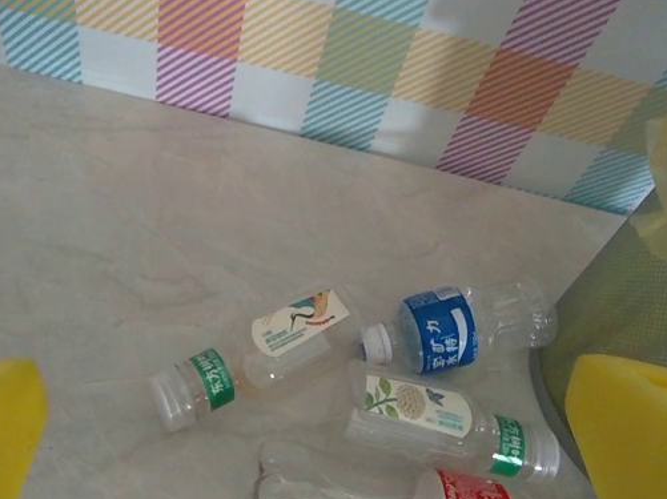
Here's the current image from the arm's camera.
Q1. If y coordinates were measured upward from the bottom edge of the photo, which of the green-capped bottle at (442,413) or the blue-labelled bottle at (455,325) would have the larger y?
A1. The blue-labelled bottle

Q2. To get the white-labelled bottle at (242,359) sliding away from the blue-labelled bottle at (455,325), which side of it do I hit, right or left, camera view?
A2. Right

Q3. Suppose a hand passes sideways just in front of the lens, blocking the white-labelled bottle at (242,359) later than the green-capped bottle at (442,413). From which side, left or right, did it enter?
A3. Right

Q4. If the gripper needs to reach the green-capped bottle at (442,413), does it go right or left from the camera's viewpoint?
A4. Right

